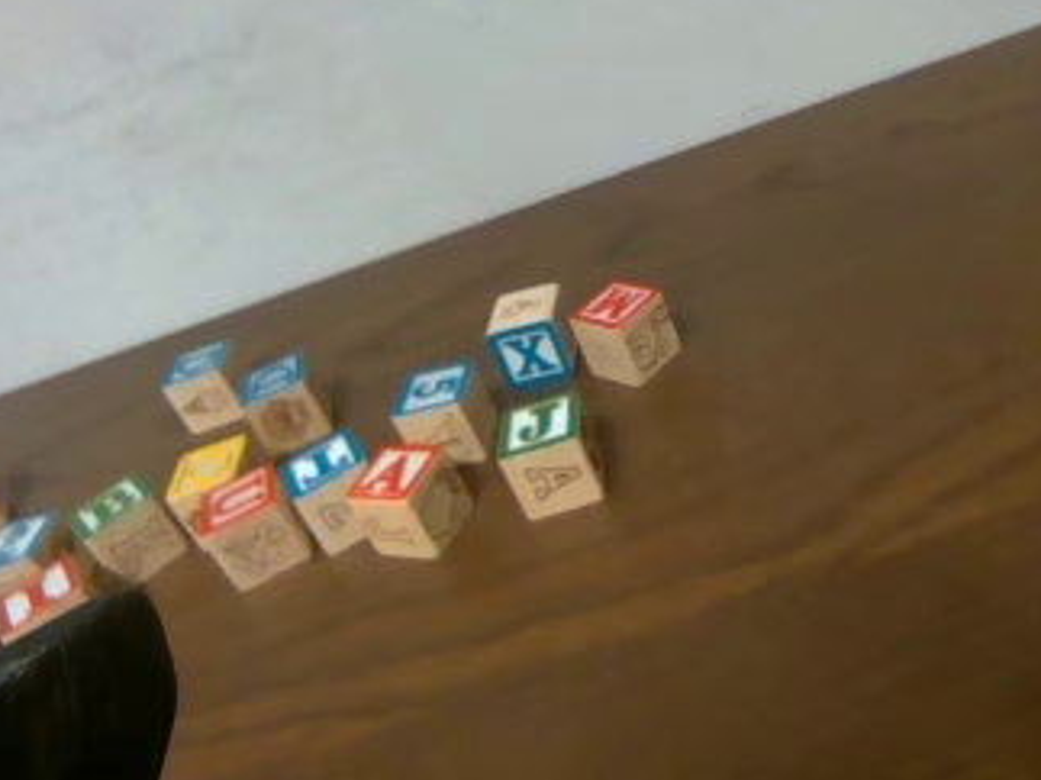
<question>how wide would u say the block near [414, 507] is
Answer in a sentence.</question>
<answer>The block near [414, 507] has a width of 37 mm.</answer>
<question>What's the depth of the cube near [127, 533] in this frame? Answer in a sentence.</question>
<answer>The depth of the cube near [127, 533] is 411 mm.</answer>
<question>What's the range from the camera to the block near [414, 507]? Answer in a sentence.</question>
<answer>The block near [414, 507] has a depth from the camera of 370 mm.</answer>
